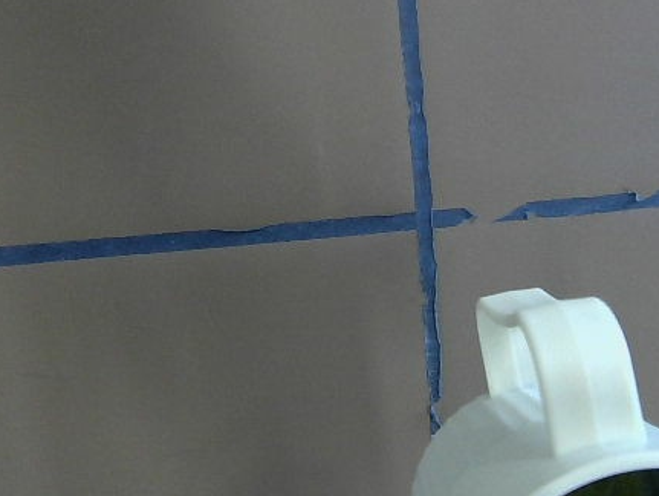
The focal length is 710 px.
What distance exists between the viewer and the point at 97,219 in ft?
1.230

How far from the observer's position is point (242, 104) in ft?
1.226

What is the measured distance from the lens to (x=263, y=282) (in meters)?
0.385

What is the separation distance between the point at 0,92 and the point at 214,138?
106mm

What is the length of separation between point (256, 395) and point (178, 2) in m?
0.210

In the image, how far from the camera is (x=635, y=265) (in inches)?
15.71

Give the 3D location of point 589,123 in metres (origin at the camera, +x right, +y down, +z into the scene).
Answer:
(0.146, -0.070, 0.388)

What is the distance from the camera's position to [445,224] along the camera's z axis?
388 mm

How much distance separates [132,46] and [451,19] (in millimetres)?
167

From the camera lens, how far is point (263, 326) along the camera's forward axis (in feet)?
1.271

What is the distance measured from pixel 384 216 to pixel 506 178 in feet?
0.235

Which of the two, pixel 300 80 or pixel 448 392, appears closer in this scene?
pixel 300 80

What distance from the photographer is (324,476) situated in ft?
1.309

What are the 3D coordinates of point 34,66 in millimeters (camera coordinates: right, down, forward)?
(-147, -91, 364)

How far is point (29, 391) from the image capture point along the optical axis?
1.255 ft

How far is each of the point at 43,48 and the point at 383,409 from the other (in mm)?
258

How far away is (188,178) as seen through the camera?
0.376 m

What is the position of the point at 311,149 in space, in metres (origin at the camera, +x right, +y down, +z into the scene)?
(-0.010, -0.052, 0.379)

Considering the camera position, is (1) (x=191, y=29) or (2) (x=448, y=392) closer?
(1) (x=191, y=29)
